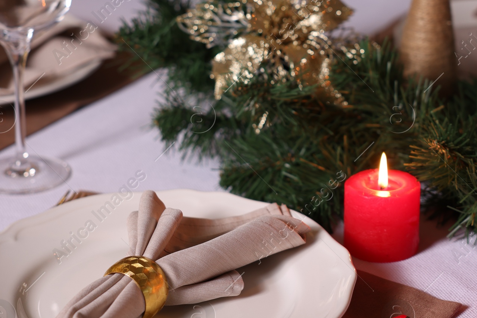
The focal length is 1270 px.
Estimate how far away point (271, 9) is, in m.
1.285
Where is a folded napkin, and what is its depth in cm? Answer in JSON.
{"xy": [176, 266], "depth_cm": 101.6}
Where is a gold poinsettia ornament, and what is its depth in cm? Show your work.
Pixel: (268, 35)
Endpoints: (179, 22), (329, 44)
Size in the image = sqrt((329 - 179)^2 + (44 - 22)^2) = 152 px
Physical size: about 15.4 cm
Depth = focal length * physical size / size in the image = 1270 * 15.4 / 152 = 128.7 cm
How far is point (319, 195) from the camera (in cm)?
117.4
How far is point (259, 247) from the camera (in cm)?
105.2
